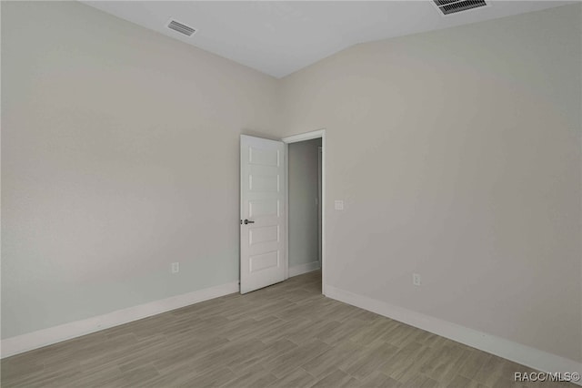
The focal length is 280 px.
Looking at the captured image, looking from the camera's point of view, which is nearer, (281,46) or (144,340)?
(144,340)

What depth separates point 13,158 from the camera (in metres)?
2.38

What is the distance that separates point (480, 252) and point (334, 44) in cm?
283

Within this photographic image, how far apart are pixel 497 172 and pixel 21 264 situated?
4276 mm

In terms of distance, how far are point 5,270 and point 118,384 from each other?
1440 millimetres

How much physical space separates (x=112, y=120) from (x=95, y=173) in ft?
1.91

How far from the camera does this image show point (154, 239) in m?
3.19

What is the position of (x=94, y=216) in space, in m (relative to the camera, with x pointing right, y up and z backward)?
(-1.99, -0.22, -2.78)

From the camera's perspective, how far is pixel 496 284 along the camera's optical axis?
8.02 ft

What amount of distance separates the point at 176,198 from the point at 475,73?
3414mm

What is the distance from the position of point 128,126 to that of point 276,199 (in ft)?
7.17

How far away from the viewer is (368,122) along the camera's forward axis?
3348mm

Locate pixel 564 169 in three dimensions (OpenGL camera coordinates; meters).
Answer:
(2.12, 0.19, -2.14)

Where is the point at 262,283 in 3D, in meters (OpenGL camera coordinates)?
(-0.42, -1.33, -4.08)

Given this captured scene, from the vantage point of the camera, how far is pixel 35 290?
249 cm

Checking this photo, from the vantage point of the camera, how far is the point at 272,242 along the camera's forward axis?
13.9ft

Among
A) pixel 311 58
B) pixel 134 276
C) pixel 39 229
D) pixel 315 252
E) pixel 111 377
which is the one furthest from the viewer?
pixel 315 252

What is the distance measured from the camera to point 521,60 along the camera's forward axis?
2.32 metres

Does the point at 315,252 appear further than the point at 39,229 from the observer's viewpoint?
Yes

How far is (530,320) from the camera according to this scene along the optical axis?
89.8 inches

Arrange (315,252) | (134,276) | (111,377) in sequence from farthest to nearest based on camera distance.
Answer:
(315,252), (134,276), (111,377)

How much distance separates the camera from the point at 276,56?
3.71m

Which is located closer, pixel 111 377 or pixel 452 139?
pixel 111 377
